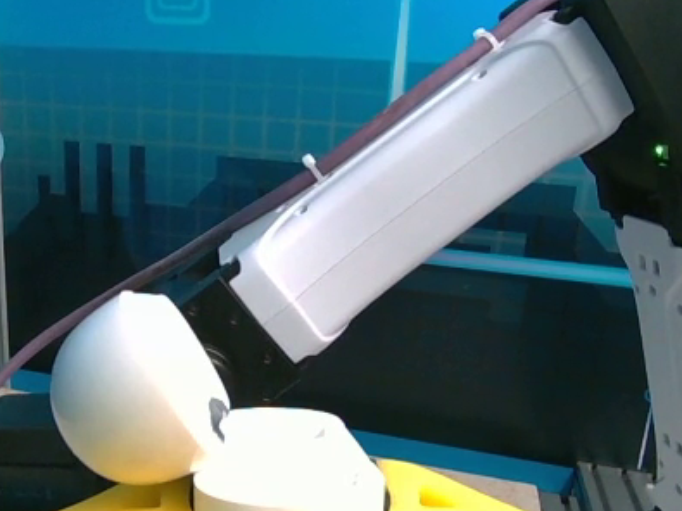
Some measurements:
How far is the surface at 641,232 beyond the surface at 313,164 as seen from the camera in millimetres? No need to be exact. Digits only.
Answer:
53
How far away does the surface at 422,435 sit from the point where this was shot in millimetres? No need to be exact. Digits only.
Answer:
767
Find the distance between the surface at 54,149 and the camera. [millimetres] No need to be exact. Digits only.
Answer:
775
Work out how far the surface at 524,378 is from the camera's viewpoint. [millimetres] No need to be exact. Digits only.
Answer:
732
